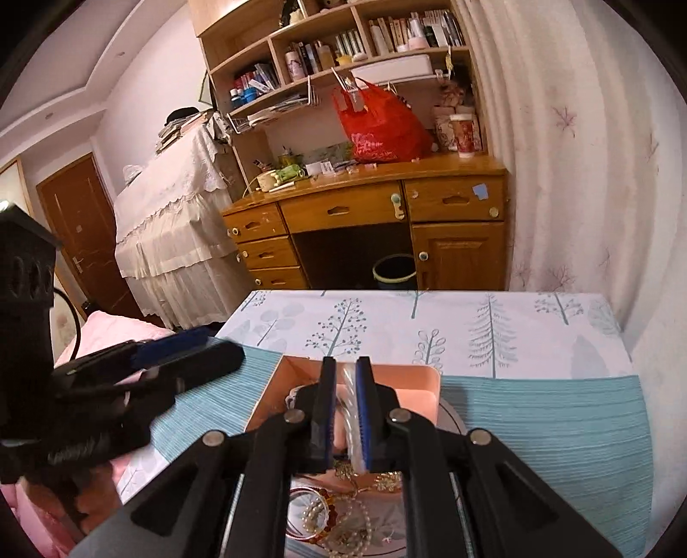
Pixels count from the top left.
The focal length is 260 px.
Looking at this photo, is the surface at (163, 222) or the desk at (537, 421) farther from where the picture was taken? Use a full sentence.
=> Measured from the camera, the farther of the surface at (163, 222) and the desk at (537, 421) is the surface at (163, 222).
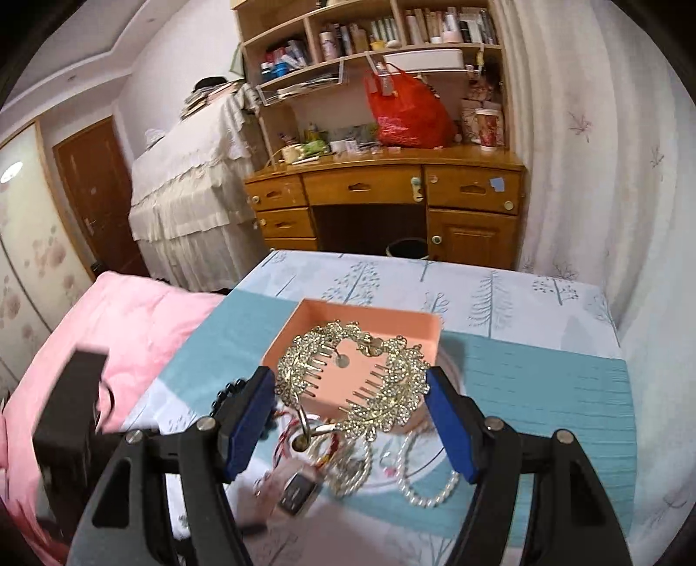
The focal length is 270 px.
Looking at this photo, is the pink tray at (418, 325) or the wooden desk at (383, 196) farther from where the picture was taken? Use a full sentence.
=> Measured from the camera, the farther of the pink tray at (418, 325) and the wooden desk at (383, 196) is the wooden desk.
